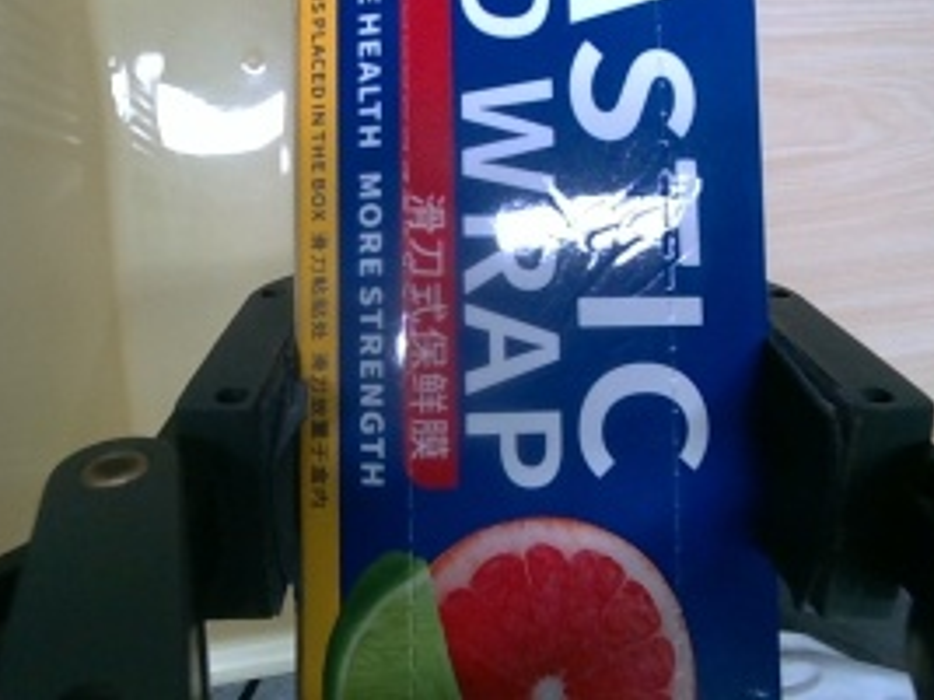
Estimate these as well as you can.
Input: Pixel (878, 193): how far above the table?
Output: 0.000 meters.
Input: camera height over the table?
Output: 0.375 meters.
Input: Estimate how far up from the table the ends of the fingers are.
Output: 0.266 meters.
